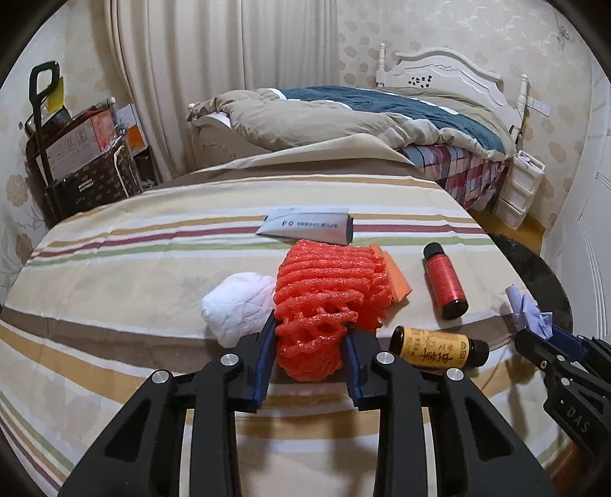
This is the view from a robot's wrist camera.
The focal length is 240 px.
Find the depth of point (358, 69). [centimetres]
191.7 centimetres.
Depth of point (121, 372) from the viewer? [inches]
4.6 inches.
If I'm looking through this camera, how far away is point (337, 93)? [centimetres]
122.5 centimetres.
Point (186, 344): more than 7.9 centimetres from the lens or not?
Yes.
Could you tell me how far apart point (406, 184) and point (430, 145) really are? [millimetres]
384 millimetres.
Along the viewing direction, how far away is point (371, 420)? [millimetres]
106 millimetres.
